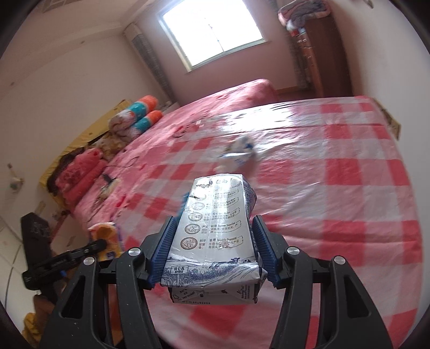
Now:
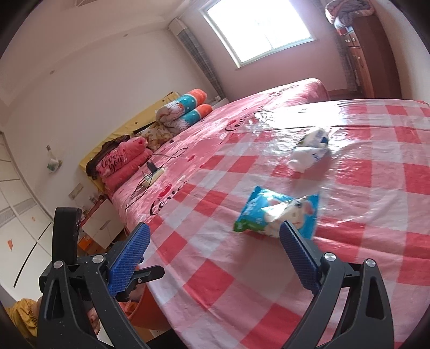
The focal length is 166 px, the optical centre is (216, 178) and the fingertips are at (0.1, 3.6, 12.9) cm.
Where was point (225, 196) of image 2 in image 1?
[166, 202]
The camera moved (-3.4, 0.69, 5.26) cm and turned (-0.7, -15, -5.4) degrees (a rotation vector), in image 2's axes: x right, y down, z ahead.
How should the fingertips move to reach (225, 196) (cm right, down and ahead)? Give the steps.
Match in image 1: (166, 202)
Lens distortion: too large to triangulate
Depth by eye ~ 30.0 cm
Right of the camera ~ 1.5 cm
Down from the camera ~ 3.4 cm
From the fingertips = (right, down, depth) - fingertips = (1.5, 3.4, 30.0) - (0.1, 3.6, 12.9) = (1.4, -0.2, 17.1) cm
If I closed now, would that point be between the fingertips? no
